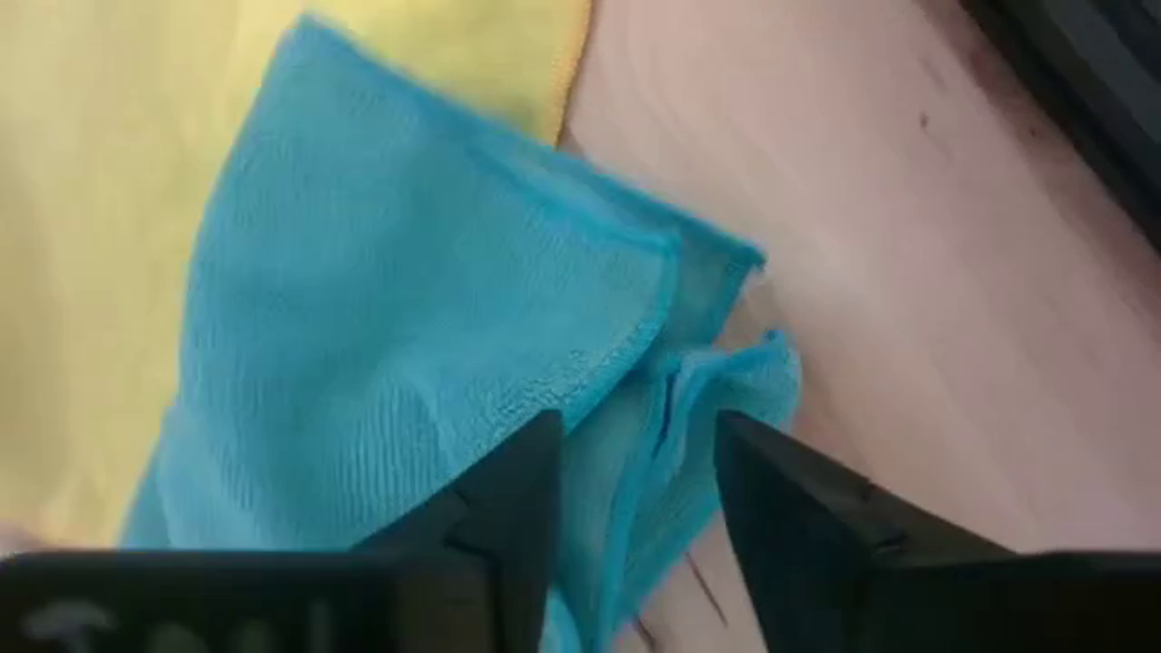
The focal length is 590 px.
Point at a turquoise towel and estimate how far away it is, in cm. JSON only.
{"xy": [445, 287], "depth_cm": 15.0}
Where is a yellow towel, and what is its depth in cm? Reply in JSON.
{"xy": [131, 73], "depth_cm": 21.5}
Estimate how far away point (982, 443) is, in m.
0.138
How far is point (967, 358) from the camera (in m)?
0.139
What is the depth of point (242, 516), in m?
0.143
